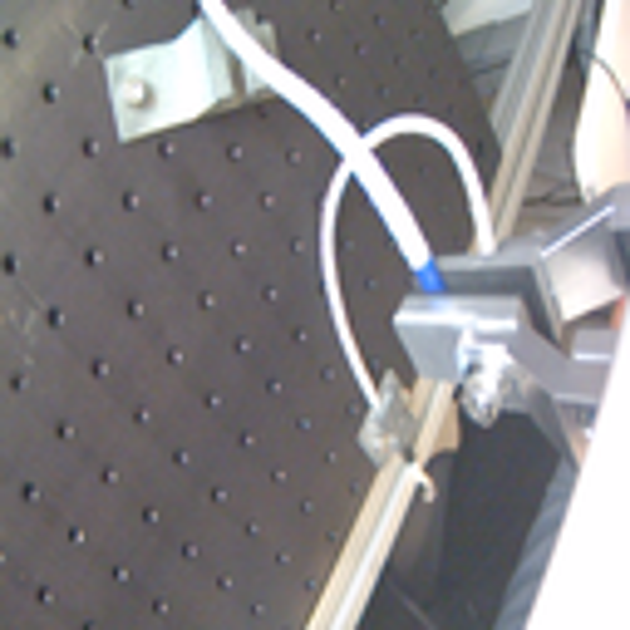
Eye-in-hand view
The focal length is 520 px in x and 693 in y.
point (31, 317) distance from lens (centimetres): 19
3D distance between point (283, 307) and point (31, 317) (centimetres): 12
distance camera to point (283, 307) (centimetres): 27
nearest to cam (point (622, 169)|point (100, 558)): point (100, 558)
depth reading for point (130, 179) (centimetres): 22
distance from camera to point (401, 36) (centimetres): 32
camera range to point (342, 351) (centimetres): 29
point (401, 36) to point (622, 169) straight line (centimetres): 43
